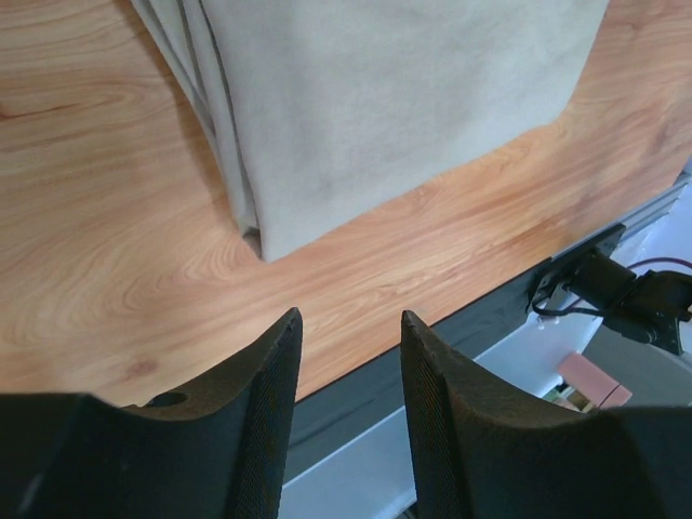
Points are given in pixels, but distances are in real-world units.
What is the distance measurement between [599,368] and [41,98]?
1.027m

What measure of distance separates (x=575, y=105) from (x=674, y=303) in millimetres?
266

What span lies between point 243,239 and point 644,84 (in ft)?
1.346

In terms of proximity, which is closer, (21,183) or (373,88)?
(21,183)

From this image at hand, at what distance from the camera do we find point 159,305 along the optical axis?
209 mm

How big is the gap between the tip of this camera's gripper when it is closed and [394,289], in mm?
186

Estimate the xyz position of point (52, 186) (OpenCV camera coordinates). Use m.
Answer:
(-0.109, -0.028, 0.151)

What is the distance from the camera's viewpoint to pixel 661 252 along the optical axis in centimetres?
76.6

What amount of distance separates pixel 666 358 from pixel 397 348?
0.720 metres

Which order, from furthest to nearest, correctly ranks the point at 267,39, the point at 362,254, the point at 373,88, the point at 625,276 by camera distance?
1. the point at 625,276
2. the point at 362,254
3. the point at 373,88
4. the point at 267,39

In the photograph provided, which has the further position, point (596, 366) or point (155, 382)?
point (596, 366)

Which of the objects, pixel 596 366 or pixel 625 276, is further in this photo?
pixel 596 366

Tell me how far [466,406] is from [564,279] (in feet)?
1.750

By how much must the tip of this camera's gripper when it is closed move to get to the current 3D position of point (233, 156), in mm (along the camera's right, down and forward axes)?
(-45, -61, 12)

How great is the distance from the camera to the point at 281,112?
0.157 meters

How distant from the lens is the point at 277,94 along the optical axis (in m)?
0.152

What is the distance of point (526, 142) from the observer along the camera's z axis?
326mm

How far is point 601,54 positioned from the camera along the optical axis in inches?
12.52

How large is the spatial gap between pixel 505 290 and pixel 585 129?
184 mm

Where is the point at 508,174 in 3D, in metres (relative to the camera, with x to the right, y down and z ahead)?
(0.125, -0.071, 0.337)

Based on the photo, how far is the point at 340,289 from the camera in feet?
0.952

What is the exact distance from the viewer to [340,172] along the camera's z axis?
0.192m

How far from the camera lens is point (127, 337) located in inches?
8.20

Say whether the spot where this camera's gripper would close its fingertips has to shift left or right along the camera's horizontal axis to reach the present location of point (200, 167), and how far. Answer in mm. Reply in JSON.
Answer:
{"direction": "left", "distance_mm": 64}

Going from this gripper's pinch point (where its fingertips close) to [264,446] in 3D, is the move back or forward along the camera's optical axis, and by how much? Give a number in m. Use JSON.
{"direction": "back", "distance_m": 0.064}

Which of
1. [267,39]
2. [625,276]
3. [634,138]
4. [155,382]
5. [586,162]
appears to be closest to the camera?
[267,39]

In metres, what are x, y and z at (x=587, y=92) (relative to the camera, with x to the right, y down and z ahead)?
(0.190, -0.138, 0.338)
